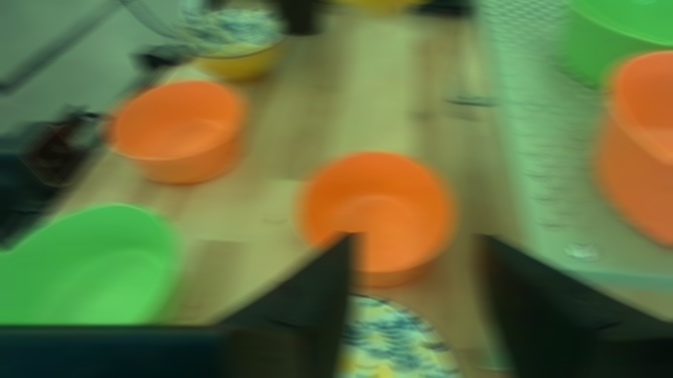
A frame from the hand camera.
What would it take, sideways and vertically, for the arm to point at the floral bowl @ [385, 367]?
0.8 centimetres to the left and 14.2 centimetres down

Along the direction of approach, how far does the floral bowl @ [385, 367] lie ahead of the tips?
approximately 9.5 centimetres

